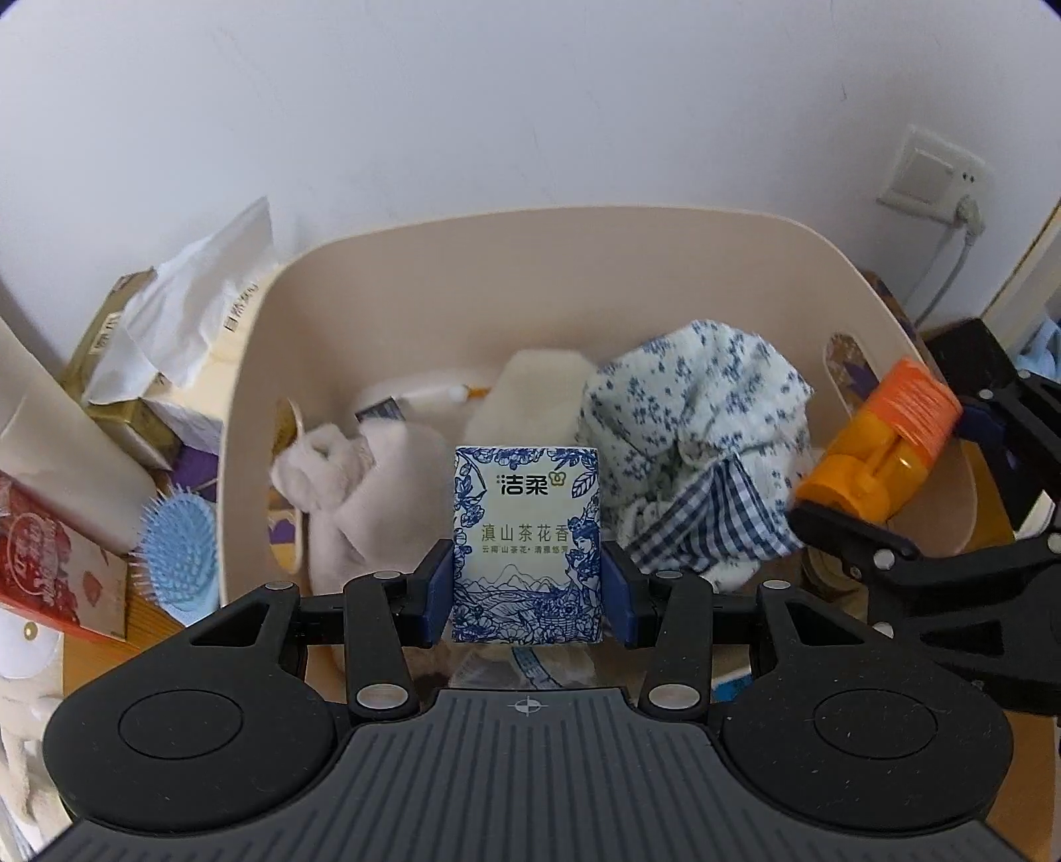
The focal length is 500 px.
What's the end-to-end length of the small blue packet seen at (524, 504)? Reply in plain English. My estimate is 58 mm.
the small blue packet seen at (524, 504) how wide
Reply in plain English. It measures about 41 mm.
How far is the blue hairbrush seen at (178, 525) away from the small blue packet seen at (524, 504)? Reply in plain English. The distance is about 214 mm.
